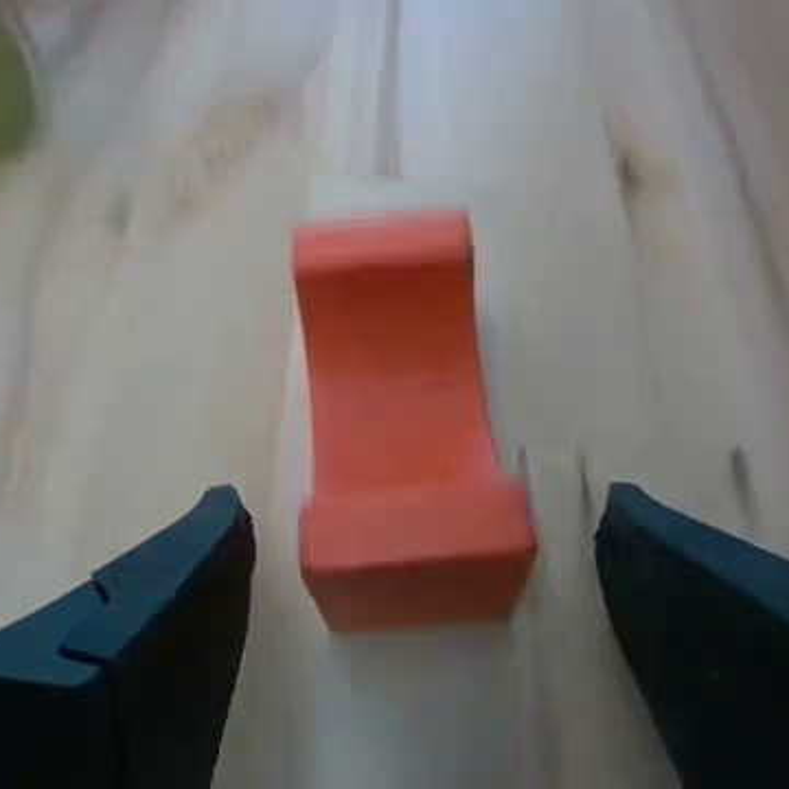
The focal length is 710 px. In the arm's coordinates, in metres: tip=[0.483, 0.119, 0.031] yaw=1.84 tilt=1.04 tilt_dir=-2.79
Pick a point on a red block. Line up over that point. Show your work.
Red block: at (406, 415)
Going straight down, the gripper lands at: (423, 525)
Error right in the picture ≈ -0.001 m
Error up in the picture ≈ 0.015 m
Picture right, in the arm's axes = (cos(yaw), sin(yaw)) = (cos(1.84), sin(1.84)) = (-0.266, 0.964)
Picture up, in the arm's axes = (-sin(yaw), cos(yaw)) = (-0.964, -0.266)
Move = error right × picture right + error up × picture up = -0.001 × (-0.266, 0.964) + 0.015 × (-0.964, -0.266) = (-0.014, -0.005) m
New position = tip + move = (0.483, 0.119) + (-0.014, -0.005) = (0.469, 0.114) m
Length of the move = √((-0.014)² + (-0.005)²) = 0.015 m
Lined up before the move (within 0.02 m)? 0.015 < 0.02, so yes
